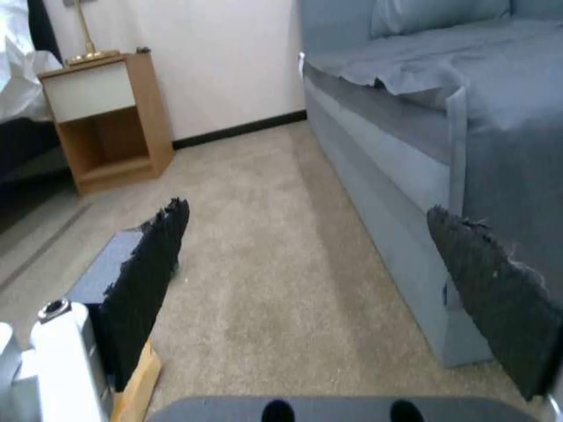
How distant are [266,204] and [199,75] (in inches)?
38.91

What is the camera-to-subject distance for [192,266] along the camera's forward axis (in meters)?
0.773

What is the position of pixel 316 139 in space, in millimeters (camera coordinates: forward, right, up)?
(1433, 168, 273)

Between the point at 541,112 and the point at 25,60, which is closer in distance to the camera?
the point at 541,112

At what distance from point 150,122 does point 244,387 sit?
1.260m

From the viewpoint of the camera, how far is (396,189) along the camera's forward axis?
500 mm

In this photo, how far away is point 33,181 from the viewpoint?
1705mm

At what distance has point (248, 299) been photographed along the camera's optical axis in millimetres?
635

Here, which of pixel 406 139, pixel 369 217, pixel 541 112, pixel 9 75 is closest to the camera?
pixel 541 112

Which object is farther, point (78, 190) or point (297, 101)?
point (297, 101)

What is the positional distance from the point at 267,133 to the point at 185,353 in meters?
1.269

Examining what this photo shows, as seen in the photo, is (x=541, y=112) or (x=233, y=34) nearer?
(x=541, y=112)

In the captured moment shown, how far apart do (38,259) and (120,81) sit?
0.652 metres

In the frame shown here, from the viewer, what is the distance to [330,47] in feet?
4.958

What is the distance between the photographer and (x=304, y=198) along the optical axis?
3.173ft

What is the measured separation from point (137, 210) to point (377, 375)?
3.388ft

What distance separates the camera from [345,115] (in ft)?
2.437

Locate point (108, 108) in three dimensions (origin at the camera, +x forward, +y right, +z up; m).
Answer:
(1.294, -0.802, 0.356)

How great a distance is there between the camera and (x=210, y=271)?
0.741 m

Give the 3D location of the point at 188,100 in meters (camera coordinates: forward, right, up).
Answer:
(1.691, -0.563, 0.500)

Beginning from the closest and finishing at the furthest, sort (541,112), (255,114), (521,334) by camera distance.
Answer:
(521,334), (541,112), (255,114)

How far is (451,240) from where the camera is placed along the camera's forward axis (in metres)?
0.105

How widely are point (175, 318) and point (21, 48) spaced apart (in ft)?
4.549
